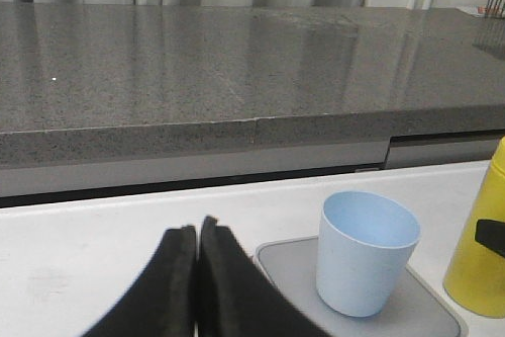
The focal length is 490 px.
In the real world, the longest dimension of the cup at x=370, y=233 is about 4 in.
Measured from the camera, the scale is 15 in away.
